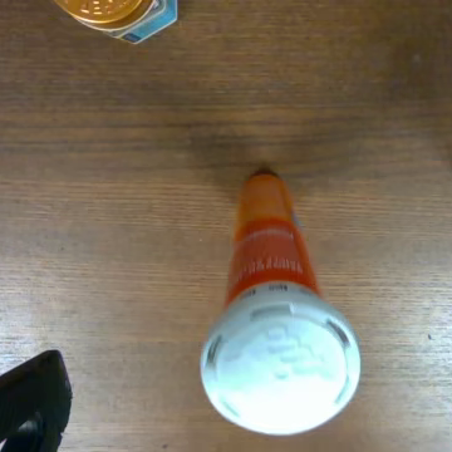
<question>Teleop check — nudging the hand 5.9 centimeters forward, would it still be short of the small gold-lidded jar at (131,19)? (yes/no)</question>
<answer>yes</answer>
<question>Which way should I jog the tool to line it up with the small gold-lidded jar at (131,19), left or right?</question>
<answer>left</answer>
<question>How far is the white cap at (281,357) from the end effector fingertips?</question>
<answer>1.6 centimeters</answer>
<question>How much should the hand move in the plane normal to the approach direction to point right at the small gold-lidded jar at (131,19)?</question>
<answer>left 4.9 centimeters / up 7.5 centimeters</answer>
